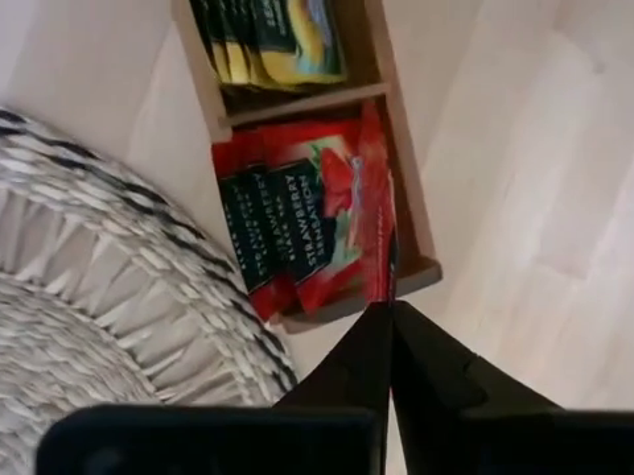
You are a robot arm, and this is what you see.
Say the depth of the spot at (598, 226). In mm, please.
267
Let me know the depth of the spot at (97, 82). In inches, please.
7.5
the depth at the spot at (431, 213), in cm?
23.8
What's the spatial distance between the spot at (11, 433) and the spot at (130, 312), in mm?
74
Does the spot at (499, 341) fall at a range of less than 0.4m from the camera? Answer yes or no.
yes
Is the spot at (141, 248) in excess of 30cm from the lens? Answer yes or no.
no
